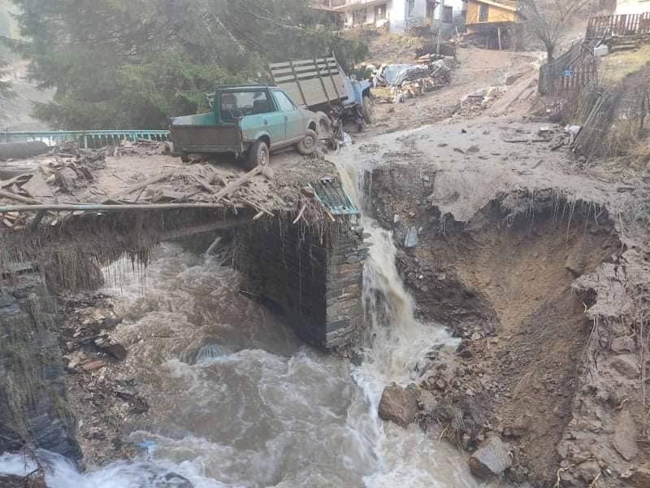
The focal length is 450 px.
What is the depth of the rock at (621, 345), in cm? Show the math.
Endpoints: (610, 345), (635, 343)
Physical span ≈ 36.0 cm
Span in the image = √((635 − 610)² + (345 − 343)²) = 25 px
Distance = focal length × physical span / span in the image = 450 × 36.0 / 25 = 648.0 cm
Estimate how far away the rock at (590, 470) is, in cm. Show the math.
Endpoints: (578, 476), (599, 464)
Physical span ≈ 29.0 cm
Span in the image = √((599 − 578)² + (476 − 464)²) = 24 px
Distance = focal length × physical span / span in the image = 450 × 29.0 / 24 = 543.8 cm
